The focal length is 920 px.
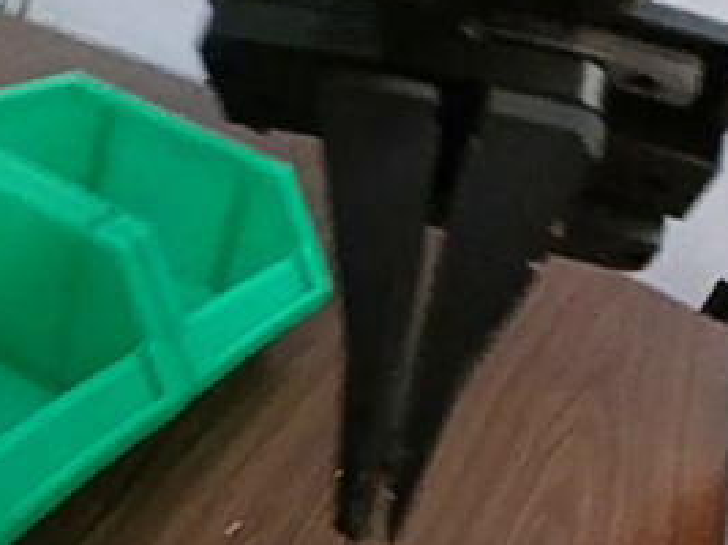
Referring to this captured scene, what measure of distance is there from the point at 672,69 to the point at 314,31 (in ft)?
0.21

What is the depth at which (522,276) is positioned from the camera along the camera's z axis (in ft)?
0.48

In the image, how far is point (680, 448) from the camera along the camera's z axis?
0.49 m

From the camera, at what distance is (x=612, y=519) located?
1.345ft

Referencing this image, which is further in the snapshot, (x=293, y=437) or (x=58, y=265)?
(x=293, y=437)

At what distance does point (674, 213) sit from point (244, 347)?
0.747 ft

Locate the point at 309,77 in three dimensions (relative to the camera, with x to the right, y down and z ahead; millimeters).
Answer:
(-9, -34, 159)

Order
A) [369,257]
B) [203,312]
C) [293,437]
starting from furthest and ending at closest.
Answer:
1. [293,437]
2. [203,312]
3. [369,257]

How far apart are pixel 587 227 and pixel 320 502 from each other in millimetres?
207

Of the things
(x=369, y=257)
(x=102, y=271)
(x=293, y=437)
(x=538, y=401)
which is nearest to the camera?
(x=369, y=257)

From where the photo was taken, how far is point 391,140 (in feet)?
0.49

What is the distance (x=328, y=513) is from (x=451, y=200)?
229 millimetres

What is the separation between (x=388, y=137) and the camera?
0.487ft

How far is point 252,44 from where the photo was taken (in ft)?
0.50

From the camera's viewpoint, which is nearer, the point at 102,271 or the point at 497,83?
the point at 497,83

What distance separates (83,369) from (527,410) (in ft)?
0.76

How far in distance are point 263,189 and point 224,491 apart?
15.3 centimetres

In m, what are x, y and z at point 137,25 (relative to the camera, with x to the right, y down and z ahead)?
(-0.204, -0.231, 0.812)

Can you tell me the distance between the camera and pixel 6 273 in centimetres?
35.6

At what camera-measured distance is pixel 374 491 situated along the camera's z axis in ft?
0.49

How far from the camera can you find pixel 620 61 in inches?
6.22

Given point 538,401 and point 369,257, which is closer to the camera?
point 369,257

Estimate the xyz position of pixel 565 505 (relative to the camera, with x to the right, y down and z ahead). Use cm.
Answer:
(9.4, 10.6, 40.9)
